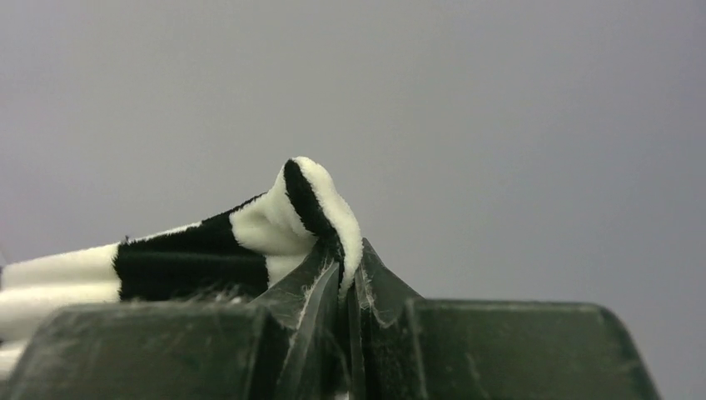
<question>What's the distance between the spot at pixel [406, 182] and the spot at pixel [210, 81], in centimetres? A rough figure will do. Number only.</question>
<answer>29</answer>
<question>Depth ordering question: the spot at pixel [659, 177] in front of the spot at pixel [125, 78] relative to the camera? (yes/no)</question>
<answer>yes</answer>
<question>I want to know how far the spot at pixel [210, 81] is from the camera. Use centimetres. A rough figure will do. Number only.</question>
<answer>48</answer>
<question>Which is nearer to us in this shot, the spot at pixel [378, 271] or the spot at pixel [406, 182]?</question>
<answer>spot at pixel [378, 271]</answer>
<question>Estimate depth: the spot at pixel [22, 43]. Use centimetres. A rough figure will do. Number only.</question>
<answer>53</answer>
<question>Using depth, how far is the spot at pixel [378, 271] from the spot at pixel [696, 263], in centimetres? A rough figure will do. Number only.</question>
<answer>46</answer>
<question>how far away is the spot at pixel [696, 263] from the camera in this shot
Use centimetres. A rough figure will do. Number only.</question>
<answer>38</answer>
